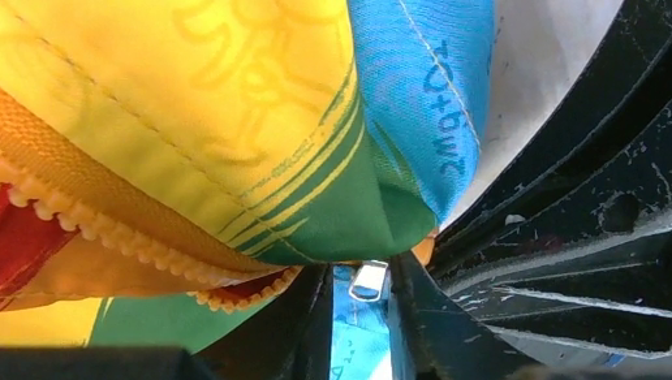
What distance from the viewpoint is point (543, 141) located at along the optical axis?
0.14m

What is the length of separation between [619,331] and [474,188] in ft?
0.21

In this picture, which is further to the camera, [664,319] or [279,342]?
[664,319]

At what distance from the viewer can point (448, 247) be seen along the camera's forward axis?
0.487 feet

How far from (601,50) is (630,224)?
0.136ft

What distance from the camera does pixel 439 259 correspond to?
14.9 centimetres

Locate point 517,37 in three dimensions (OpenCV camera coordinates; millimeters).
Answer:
(58, -49, 176)

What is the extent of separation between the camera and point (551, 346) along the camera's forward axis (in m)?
0.24

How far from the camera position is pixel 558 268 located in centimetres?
13.8

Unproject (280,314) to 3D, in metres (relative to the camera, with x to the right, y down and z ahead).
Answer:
(-0.010, 0.022, 0.099)

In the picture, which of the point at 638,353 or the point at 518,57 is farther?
the point at 518,57

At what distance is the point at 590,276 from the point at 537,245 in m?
0.03

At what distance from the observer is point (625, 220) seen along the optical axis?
0.358ft

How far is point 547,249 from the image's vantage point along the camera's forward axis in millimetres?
123

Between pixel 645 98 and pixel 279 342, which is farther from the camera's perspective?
pixel 645 98

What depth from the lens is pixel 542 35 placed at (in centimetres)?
17.9

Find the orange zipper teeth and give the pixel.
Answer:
[63, 216]

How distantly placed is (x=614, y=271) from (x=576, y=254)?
2.8cm
